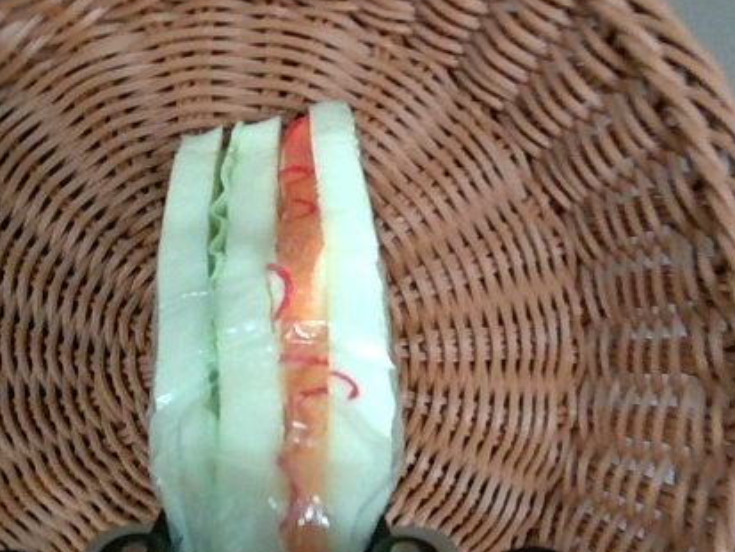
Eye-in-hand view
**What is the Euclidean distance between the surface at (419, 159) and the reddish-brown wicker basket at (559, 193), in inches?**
Approx. 1.7 in.

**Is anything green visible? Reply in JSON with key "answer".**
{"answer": "yes"}

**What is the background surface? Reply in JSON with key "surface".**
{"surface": "brown wicker basket"}

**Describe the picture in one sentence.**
A layered white-bread sandwich in clear plastic wrap, with green and orange-red fillings, is seen over a brown wicker basket, with dark gripper parts at the bottom edge.

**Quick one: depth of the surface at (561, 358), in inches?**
Approx. 8.5 in.

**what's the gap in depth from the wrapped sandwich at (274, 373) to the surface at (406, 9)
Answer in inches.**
Approx. 2.5 in.

